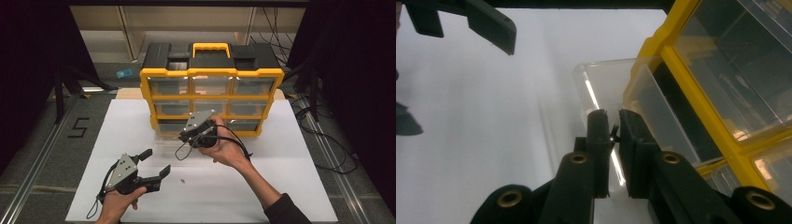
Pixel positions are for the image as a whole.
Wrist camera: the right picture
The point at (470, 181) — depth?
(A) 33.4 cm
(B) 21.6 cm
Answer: B
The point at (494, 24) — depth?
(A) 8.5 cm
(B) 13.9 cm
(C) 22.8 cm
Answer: B
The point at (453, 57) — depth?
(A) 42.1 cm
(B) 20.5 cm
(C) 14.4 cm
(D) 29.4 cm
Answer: D
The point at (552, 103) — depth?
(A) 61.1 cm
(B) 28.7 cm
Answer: B
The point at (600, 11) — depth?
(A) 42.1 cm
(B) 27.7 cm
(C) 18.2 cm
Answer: A
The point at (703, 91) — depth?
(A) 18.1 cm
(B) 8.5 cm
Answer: A
